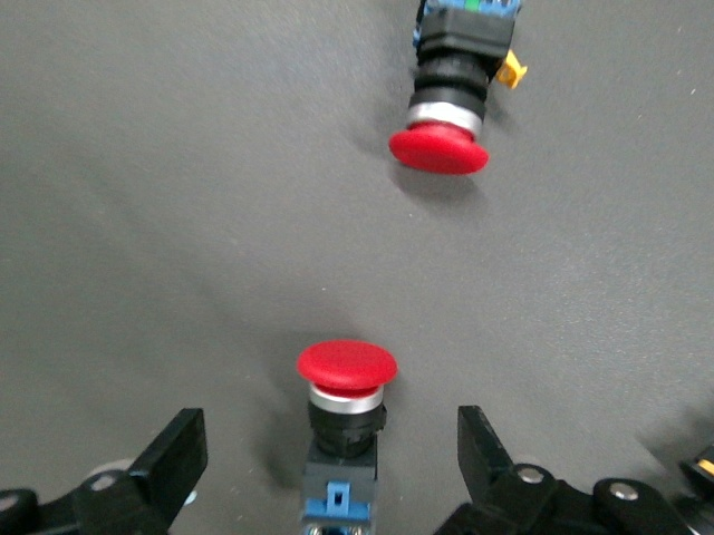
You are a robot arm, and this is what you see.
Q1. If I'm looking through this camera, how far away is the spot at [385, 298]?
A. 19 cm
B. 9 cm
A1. A

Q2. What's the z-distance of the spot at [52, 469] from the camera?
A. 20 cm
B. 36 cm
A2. A

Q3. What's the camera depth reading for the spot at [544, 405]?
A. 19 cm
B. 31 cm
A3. A

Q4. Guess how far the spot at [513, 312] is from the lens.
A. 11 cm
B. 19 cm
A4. B

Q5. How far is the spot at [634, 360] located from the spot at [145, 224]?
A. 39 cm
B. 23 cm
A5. B

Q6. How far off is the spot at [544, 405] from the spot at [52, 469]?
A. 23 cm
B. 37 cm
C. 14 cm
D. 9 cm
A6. A

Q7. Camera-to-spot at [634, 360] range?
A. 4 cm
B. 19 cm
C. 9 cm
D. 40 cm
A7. B

